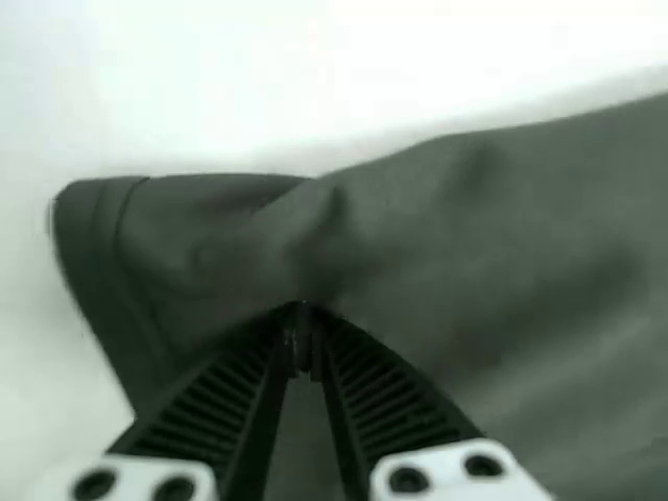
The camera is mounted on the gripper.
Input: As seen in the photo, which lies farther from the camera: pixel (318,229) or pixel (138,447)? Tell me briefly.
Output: Pixel (318,229), I'd say.
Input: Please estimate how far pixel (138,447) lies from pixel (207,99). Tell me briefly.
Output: It's about 91 mm.
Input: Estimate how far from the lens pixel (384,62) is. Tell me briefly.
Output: Around 131 mm.
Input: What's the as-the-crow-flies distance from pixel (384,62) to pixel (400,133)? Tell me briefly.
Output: It's about 20 mm.
